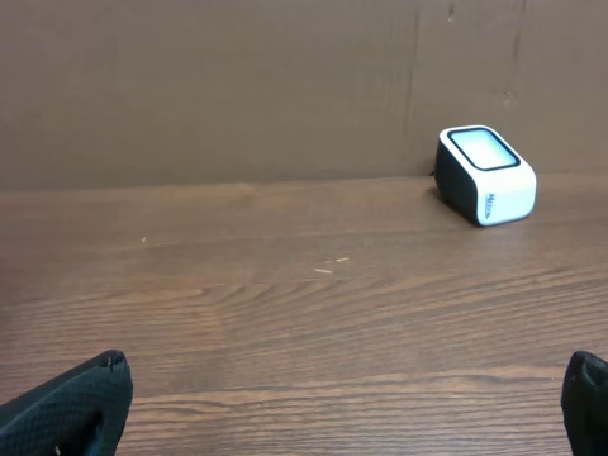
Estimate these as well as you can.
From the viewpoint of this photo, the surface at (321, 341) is 34.2 centimeters away.
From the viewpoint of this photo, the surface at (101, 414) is 7.4 centimeters away.
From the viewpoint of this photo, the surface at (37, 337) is 36.4 centimeters away.
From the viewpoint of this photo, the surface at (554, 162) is 62.9 centimeters away.
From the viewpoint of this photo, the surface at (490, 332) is 33.7 centimeters away.
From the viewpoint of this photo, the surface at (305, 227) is 50.8 centimeters away.
